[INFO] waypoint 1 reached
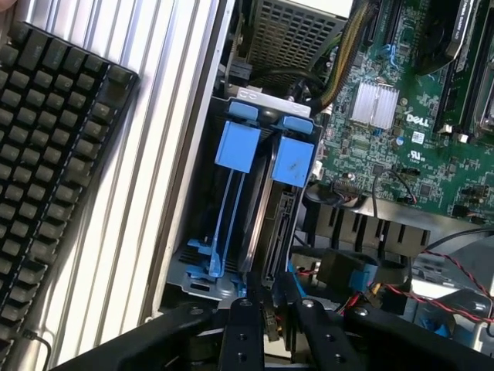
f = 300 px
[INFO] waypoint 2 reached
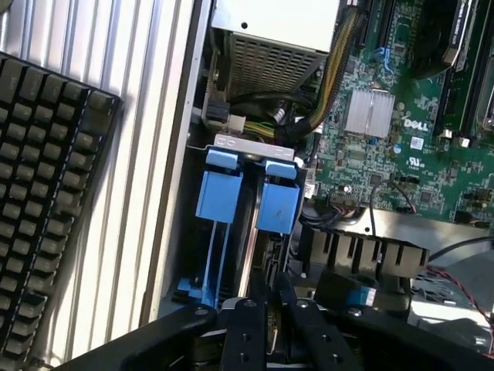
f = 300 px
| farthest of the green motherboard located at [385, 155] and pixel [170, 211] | the green motherboard located at [385, 155] |
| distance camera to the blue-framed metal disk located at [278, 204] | 0.171 meters |
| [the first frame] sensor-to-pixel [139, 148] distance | 0.328 meters |
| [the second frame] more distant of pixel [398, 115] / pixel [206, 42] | pixel [398, 115] |
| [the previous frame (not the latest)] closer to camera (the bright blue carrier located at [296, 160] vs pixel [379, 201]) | the bright blue carrier located at [296, 160] |
